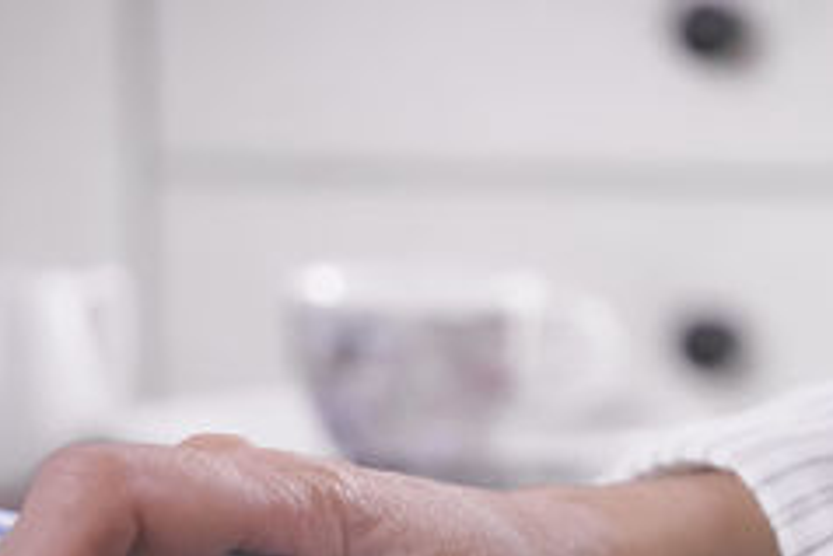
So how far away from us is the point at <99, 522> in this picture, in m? about 0.503 meters
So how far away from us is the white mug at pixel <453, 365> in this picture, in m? about 0.999 meters
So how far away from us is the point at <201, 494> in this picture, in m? about 0.510 meters
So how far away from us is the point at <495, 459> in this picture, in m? about 0.998 meters
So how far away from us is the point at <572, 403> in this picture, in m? about 1.078 meters
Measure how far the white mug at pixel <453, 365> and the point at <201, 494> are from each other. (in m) about 0.491 meters
